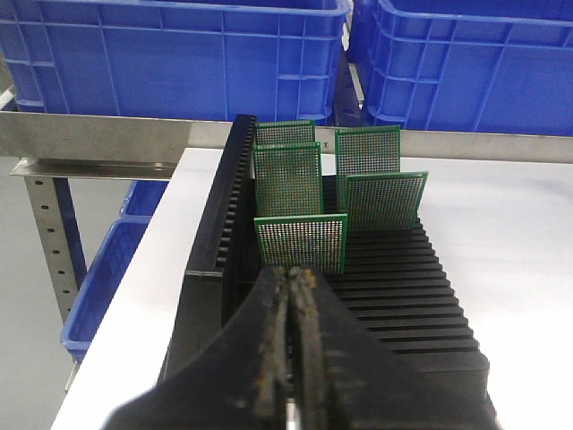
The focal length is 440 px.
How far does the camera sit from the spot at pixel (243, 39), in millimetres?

around 512 millimetres

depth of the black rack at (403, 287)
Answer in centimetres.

around 32.0 centimetres

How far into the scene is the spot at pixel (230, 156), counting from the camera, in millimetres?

around 355 millimetres

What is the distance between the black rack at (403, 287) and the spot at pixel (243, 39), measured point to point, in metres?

around 0.341 metres

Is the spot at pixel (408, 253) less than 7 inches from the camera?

no

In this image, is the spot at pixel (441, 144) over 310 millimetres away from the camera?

yes

